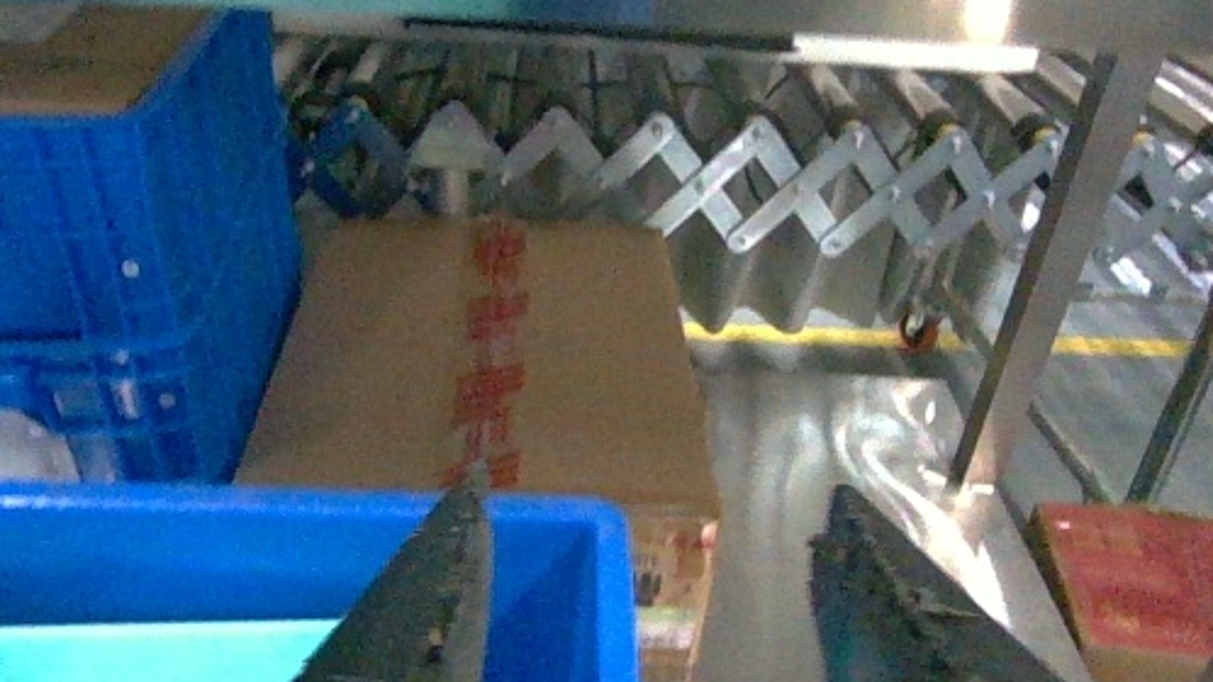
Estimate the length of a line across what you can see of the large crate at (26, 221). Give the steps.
Physical size ~ 20.1 cm
Opposite edges: (26, 47), (26, 337)
Size in pixels = 337 - 47 = 290 px
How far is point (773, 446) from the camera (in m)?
1.07
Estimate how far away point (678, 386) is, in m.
0.86
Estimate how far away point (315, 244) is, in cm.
103.9
